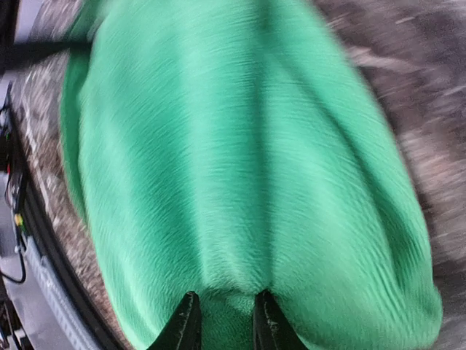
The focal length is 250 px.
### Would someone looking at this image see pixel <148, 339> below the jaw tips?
Yes.

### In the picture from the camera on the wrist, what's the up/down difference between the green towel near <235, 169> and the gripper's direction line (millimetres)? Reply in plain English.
I'd say 52 millimeters up.

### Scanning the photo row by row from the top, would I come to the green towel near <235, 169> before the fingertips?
Yes.

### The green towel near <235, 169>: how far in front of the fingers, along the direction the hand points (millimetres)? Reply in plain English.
17 millimeters ahead.

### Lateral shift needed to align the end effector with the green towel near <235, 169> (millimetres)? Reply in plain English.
Roughly 3 millimeters to the right.

